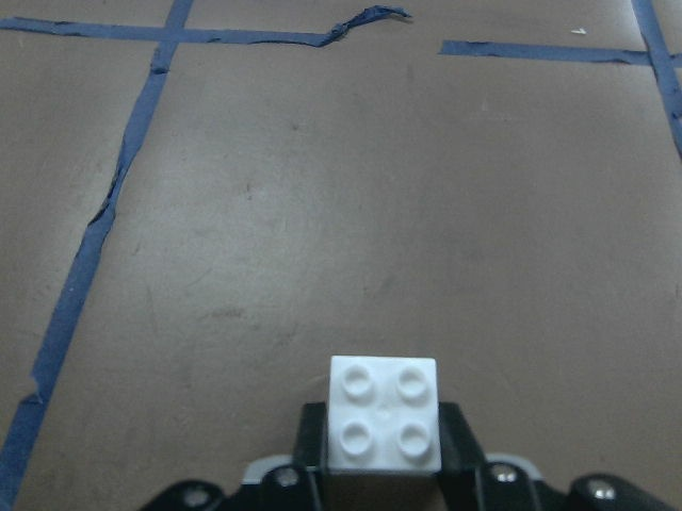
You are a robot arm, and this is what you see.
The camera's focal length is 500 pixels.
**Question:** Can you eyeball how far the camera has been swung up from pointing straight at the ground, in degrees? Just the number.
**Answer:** 28

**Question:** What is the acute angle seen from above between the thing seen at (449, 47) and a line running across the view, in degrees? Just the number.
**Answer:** 5

